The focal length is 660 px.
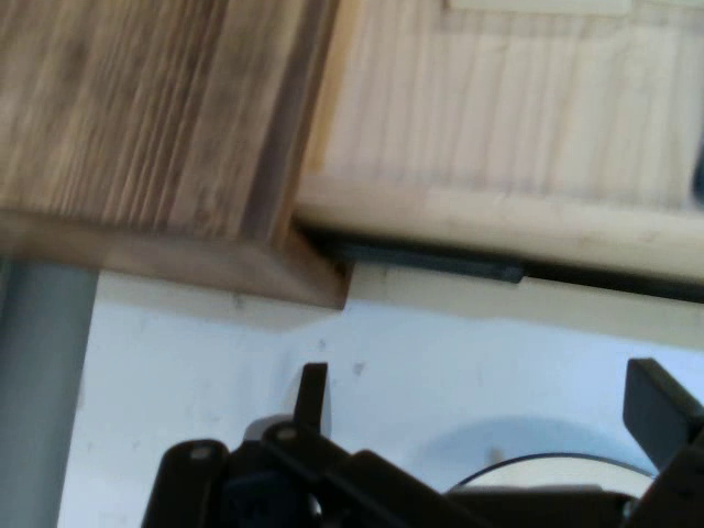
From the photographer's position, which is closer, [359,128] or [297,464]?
[297,464]

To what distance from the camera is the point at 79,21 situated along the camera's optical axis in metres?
0.339

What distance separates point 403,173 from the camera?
402mm

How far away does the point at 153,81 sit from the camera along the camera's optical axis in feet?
1.039

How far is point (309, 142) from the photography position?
1.019ft

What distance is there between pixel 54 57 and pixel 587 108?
28.9 cm

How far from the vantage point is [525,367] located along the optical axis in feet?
1.216

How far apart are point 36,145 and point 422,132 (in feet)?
0.698

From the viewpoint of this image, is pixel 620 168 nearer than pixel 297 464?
No

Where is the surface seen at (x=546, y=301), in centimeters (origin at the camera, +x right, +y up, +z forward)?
(11.0, -2.2, 38.0)

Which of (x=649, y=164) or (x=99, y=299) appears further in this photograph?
(x=99, y=299)

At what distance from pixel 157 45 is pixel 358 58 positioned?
0.147 metres

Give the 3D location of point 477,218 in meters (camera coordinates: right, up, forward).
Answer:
(0.054, 0.020, 0.289)

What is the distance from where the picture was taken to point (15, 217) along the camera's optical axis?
0.327m

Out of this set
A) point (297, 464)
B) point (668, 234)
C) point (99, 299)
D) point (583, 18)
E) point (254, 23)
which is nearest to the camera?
point (297, 464)

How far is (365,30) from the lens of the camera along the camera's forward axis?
17.14 inches

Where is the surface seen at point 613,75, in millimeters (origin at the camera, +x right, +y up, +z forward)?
(151, 109, 389)

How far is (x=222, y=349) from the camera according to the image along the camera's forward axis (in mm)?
415

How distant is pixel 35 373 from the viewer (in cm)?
58.4

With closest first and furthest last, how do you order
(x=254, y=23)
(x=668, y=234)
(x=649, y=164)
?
(x=668, y=234) → (x=254, y=23) → (x=649, y=164)

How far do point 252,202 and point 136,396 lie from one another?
194 mm

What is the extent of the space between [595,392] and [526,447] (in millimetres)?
47
